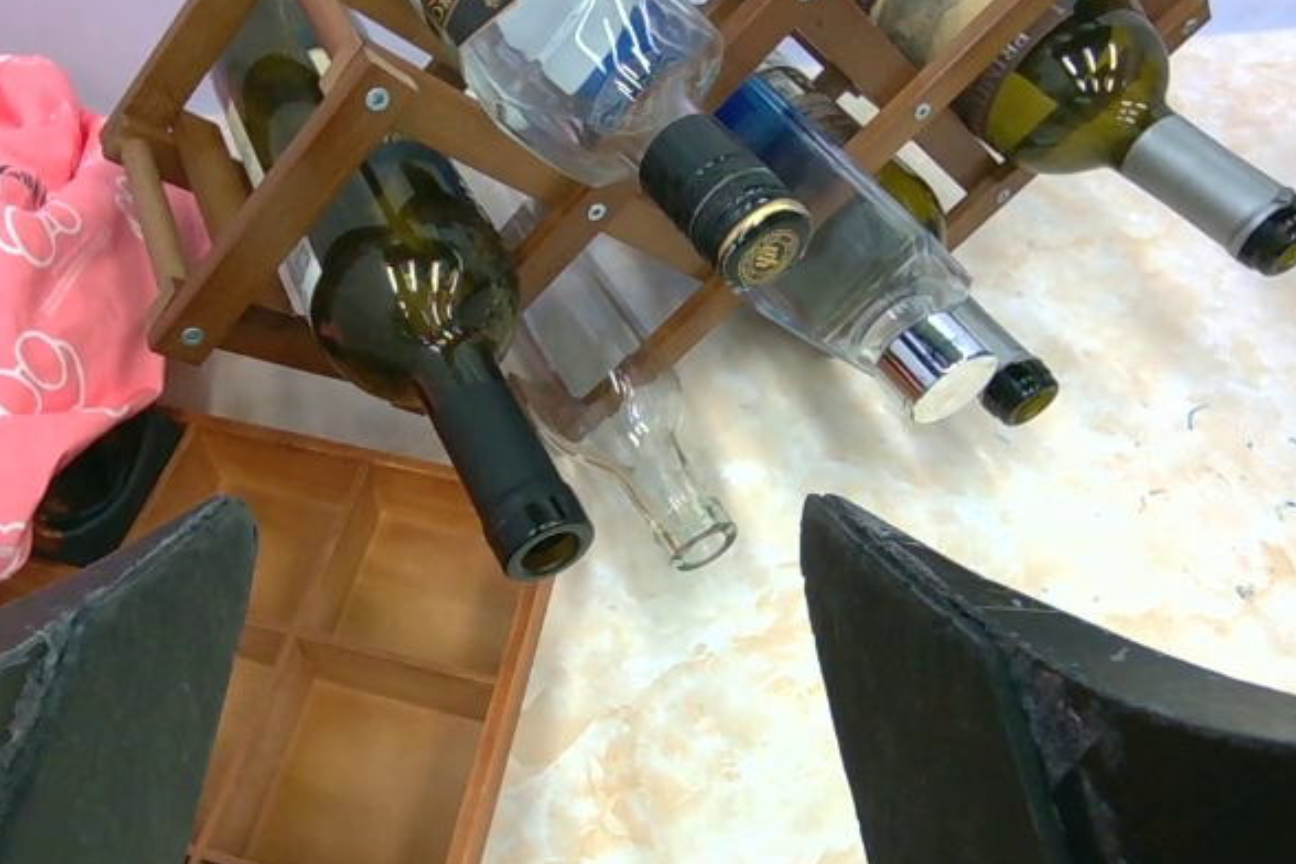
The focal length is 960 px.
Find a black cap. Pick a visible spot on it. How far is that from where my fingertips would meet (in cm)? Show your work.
Where the fingertips would meet: pixel (524, 521), depth ≈ 14.9 cm
Black cap: pixel (726, 199), depth ≈ 25.2 cm
Ahead = object depth - fingertip depth = 25.2 - 14.9 = 10.3 cm
Right of the fingertips ≈ 5.3 cm
Down from the fingertips ≈ -7.1 cm
Straight-line distance = √(ahead² + right² + down²) = √(10.3² + 5.3² + (-7.1)²) = 13.6 cm
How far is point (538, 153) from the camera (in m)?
0.30
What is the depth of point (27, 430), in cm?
35.4
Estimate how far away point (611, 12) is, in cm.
27.9
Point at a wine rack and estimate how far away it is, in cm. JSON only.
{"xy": [219, 309], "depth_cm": 31.9}
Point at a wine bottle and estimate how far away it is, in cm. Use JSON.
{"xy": [1063, 104], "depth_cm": 39.3}
